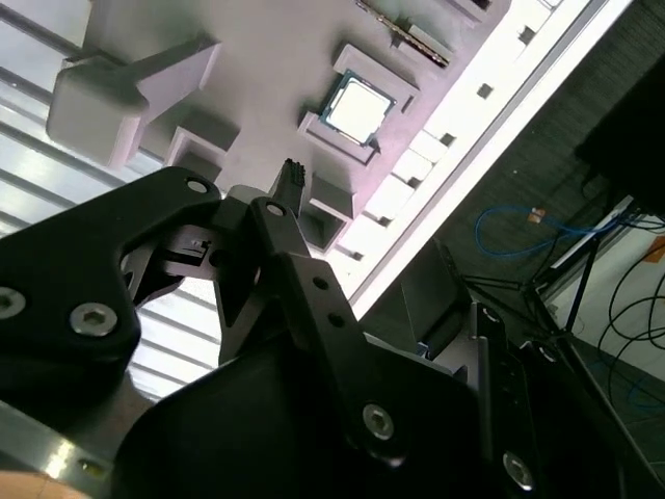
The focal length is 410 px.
When the spot at pixel column 607, row 158 and the spot at pixel column 440, row 319 are compared by camera distance, the farther is the spot at pixel column 607, row 158.
Relative to the camera, the spot at pixel column 232, row 86 sits at a depth of 27.3 centimeters.
The depth of the spot at pixel column 490, row 217 exceeds that of the spot at pixel column 135, row 331 by 123.0 centimeters.
